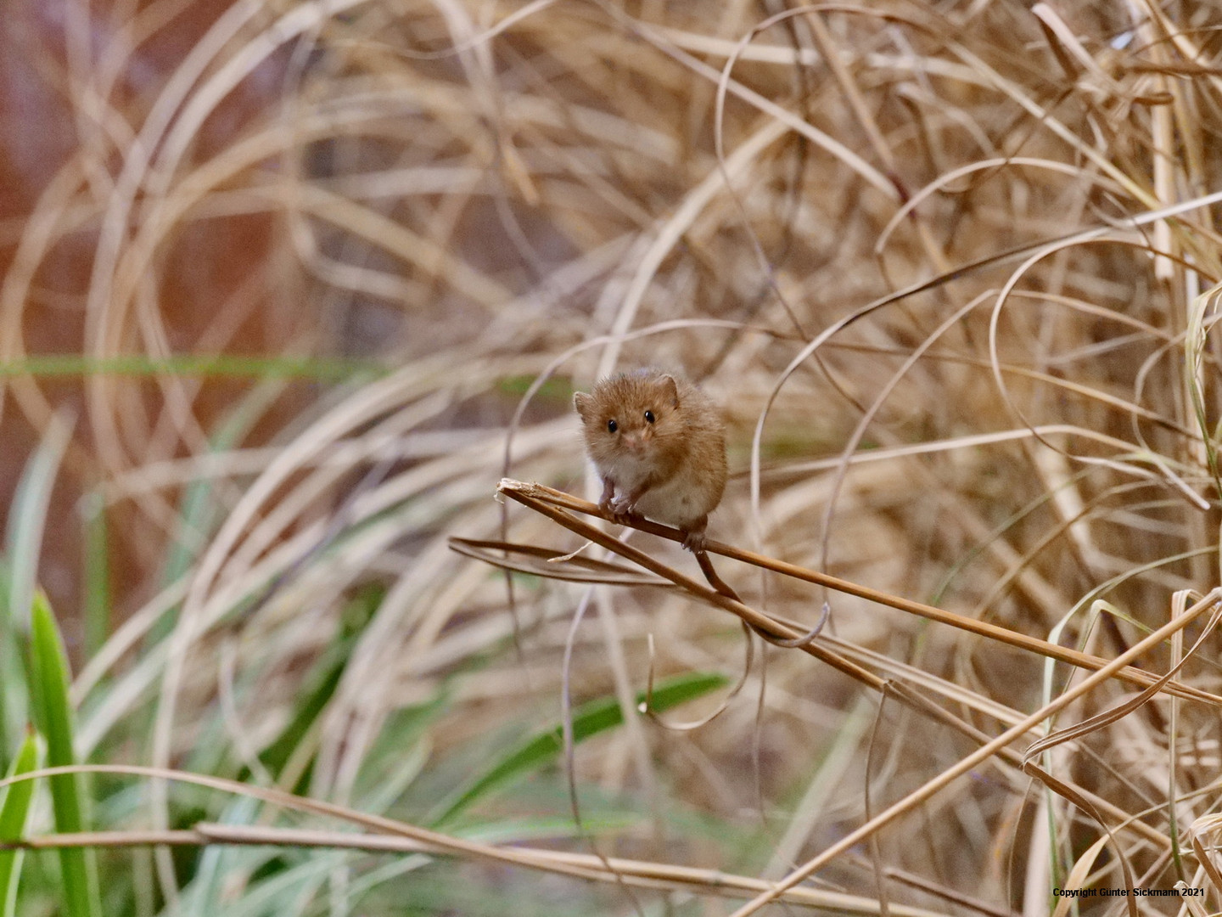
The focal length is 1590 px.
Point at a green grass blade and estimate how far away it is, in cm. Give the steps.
Location: (582, 731)
Opposite edges: (433, 819), (724, 675)
Span in pixels = √((724 - 433)² + (819 - 675)²) = 325 px
True span ≈ 9.8 cm
Distance from the camera = focal length × true span / span in pixels = 1590 × 9.8 / 325 = 47.9 cm
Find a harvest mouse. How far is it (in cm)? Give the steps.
Location: (657, 450)
Opposite edges: (613, 377), (703, 550)
Span in pixels = √((703 - 613)² + (550 - 377)²) = 195 px
True span ≈ 4.4 cm
Distance from the camera = focal length × true span / span in pixels = 1590 × 4.4 / 195 = 35.9 cm
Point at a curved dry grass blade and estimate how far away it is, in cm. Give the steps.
Location: (550, 570)
Opposite edges: (447, 543), (672, 587)
Span in pixels = √((672 - 447)² + (587 - 543)²) = 229 px
True span ≈ 5.2 cm
Distance from the camera = focal length × true span / span in pixels = 1590 × 5.2 / 229 = 36.1 cm
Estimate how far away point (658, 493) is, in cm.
35.2
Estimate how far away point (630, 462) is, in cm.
35.5
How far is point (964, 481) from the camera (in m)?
0.503
